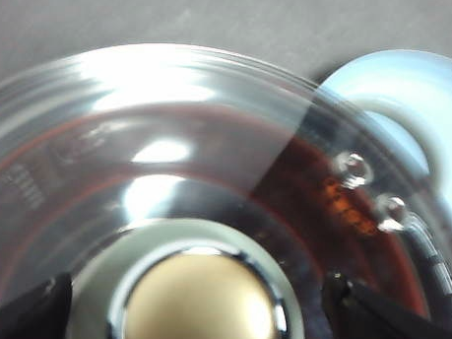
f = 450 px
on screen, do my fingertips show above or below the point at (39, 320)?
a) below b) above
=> b
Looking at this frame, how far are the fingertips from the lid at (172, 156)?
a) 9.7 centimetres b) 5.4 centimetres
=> a
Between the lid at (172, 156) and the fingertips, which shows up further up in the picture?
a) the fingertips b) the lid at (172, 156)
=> b
